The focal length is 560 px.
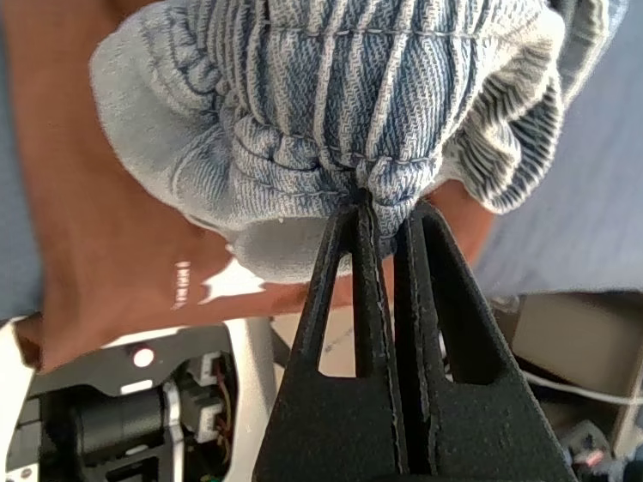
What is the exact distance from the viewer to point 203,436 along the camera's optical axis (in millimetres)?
910

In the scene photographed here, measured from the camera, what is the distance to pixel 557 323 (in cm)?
156.8

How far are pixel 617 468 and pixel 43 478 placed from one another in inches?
28.45

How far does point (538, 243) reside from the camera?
65.1cm

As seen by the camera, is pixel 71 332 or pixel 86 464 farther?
pixel 86 464

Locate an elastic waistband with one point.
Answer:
[353, 39]

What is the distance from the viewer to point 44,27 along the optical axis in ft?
0.856

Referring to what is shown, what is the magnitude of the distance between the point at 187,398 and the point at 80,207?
0.641 m

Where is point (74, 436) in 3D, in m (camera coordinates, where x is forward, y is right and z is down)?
(0.779, -0.339, 0.268)

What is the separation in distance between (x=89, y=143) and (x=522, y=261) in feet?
1.662

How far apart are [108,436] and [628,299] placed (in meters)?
1.299

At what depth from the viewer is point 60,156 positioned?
29.4 cm

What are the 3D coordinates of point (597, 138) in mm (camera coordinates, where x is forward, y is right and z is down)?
(639, 323, -120)

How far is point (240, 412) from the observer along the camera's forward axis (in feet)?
2.913

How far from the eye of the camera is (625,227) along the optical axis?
770mm

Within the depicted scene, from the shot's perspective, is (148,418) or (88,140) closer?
(88,140)

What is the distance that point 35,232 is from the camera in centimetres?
31.2

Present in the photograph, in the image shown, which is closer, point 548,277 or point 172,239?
point 172,239
